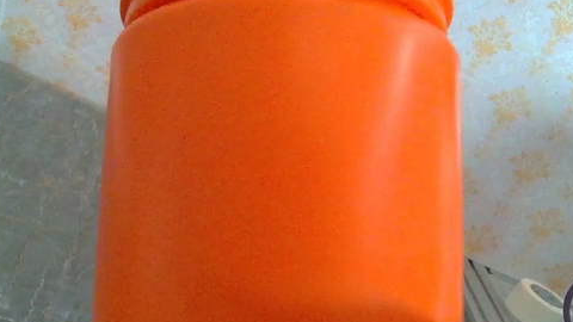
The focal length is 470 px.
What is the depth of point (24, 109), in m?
0.526
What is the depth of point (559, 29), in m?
0.573
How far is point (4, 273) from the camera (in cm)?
31.2
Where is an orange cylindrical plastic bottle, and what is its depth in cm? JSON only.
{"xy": [277, 311], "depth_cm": 4.8}
